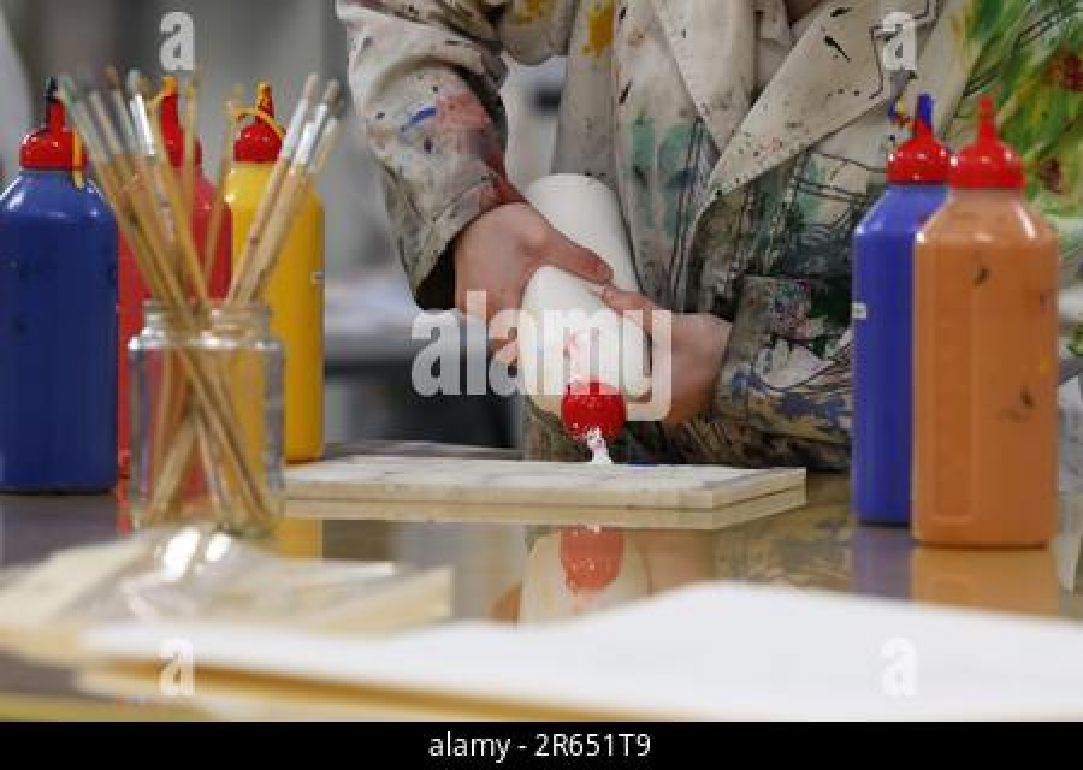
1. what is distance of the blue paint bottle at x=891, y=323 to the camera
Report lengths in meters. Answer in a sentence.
The depth of the blue paint bottle at x=891, y=323 is 2.052 m.
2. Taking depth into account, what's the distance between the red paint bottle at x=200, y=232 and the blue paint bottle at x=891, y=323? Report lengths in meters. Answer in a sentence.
The estimated distance from the blue paint bottle at x=891, y=323 to the red paint bottle at x=200, y=232 is 0.492 m.
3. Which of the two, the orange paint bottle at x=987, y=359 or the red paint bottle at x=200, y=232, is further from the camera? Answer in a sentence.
Of the two, the orange paint bottle at x=987, y=359 and the red paint bottle at x=200, y=232, the farther is the red paint bottle.
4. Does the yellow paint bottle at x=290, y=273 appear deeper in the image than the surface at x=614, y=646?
yep
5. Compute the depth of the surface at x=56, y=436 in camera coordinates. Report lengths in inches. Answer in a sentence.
Relative to the camera, the surface at x=56, y=436 sits at a depth of 87.2 in.
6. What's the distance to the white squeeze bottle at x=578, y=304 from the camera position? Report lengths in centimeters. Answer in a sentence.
The z-distance from the camera to the white squeeze bottle at x=578, y=304 is 233.5 cm.
